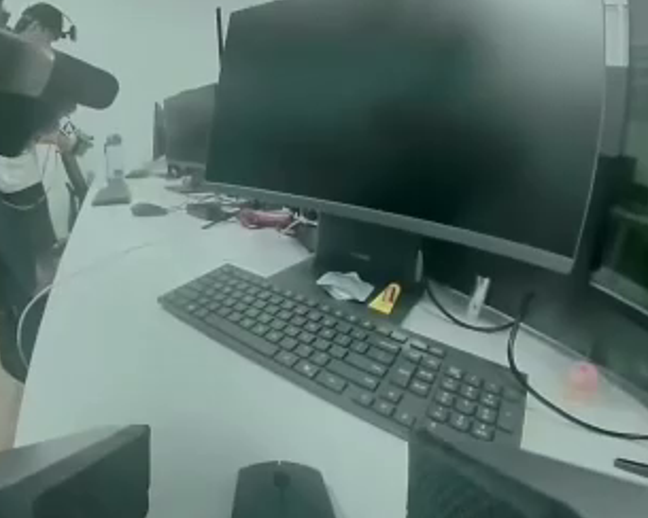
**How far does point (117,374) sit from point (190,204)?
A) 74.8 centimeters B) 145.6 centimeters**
A

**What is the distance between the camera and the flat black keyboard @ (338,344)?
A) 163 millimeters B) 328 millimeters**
B

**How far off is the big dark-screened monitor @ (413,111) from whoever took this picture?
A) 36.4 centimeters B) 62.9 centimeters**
A

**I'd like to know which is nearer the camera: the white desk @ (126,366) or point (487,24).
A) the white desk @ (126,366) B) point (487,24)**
A

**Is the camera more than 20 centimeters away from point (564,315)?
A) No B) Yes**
B

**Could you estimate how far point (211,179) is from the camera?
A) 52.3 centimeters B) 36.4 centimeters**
A

